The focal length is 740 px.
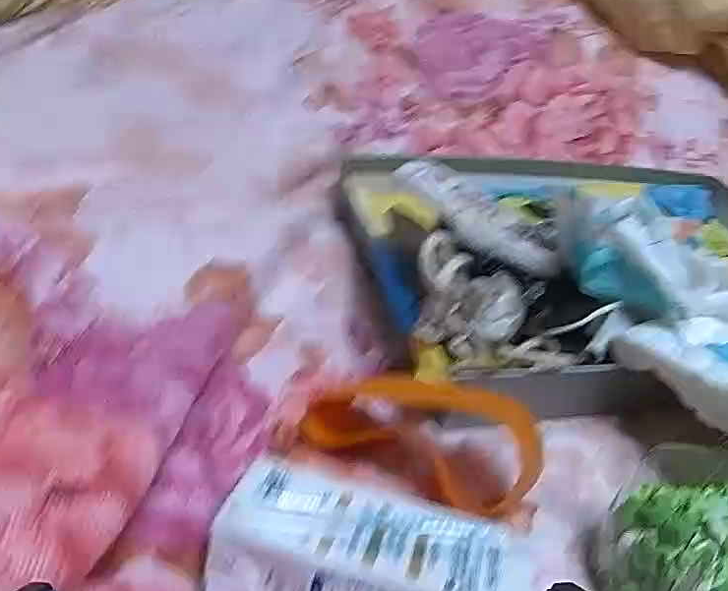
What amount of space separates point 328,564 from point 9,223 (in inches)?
8.01

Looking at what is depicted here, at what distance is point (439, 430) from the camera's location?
0.345 metres

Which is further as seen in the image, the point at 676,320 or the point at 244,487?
the point at 676,320

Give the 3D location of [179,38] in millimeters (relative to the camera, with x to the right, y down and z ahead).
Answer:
(-153, -226, 598)

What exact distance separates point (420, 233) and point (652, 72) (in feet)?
1.501

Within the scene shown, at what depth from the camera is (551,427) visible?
35.3cm

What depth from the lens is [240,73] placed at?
1.914 ft

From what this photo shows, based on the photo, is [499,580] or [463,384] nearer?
[499,580]

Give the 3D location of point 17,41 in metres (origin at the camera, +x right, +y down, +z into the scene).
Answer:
(-0.247, -0.196, 0.478)

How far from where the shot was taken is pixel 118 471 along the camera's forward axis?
0.234 m

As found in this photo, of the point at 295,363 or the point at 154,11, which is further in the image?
the point at 154,11

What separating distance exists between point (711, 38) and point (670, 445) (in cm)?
58.0

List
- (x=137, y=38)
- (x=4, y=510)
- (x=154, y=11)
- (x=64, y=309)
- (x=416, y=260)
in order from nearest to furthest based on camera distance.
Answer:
(x=4, y=510)
(x=64, y=309)
(x=416, y=260)
(x=137, y=38)
(x=154, y=11)

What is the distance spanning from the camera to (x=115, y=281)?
1.054ft

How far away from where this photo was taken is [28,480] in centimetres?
21.2

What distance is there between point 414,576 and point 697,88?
2.203ft

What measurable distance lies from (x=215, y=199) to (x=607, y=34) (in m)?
0.504

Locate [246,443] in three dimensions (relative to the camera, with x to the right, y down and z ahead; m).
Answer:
(-0.051, 0.064, 0.311)

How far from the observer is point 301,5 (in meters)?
0.663

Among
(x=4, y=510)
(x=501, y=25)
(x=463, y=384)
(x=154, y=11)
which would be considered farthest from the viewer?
(x=501, y=25)

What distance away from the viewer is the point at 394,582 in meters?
0.225

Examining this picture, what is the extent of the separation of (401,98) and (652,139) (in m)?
0.246

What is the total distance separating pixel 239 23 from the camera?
63.6 cm
